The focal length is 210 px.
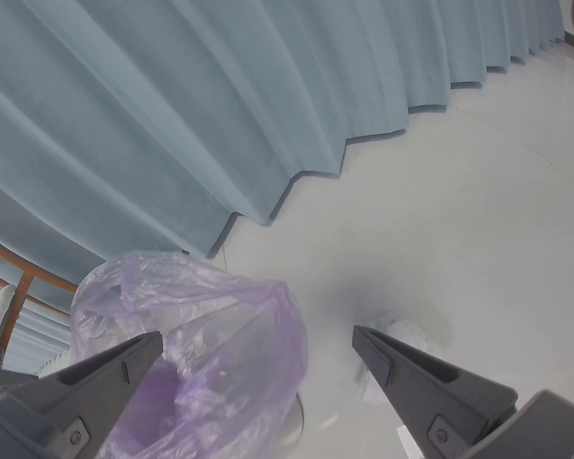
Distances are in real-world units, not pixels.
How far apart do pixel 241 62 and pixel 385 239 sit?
41.1 centimetres

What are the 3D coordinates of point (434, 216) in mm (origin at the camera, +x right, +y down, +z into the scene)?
(281, -25, 356)

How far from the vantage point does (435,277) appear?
304mm

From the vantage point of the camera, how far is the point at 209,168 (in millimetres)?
369

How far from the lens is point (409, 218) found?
0.38m

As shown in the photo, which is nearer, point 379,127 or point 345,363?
point 345,363

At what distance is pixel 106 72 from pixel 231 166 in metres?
0.29

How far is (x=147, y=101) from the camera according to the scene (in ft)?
0.85

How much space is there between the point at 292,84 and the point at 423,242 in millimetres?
356

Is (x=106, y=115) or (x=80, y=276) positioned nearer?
(x=106, y=115)

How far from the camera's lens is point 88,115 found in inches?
9.32

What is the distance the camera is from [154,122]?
0.32 meters

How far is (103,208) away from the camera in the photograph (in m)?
0.38

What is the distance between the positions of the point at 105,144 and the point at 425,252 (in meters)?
0.61

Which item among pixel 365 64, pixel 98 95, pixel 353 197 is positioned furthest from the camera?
pixel 353 197

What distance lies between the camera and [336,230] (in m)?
0.43

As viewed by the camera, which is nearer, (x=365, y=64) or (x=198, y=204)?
(x=365, y=64)

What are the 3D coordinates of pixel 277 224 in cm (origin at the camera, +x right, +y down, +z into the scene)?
(-2.4, -1.2, 50.8)

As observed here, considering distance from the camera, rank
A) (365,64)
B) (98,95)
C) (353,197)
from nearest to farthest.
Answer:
(98,95) < (365,64) < (353,197)

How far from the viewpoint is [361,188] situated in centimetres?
46.7

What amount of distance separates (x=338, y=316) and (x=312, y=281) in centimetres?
8.3

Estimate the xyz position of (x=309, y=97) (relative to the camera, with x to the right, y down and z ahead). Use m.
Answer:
(0.045, -0.231, 0.330)

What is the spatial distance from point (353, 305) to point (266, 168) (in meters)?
0.34
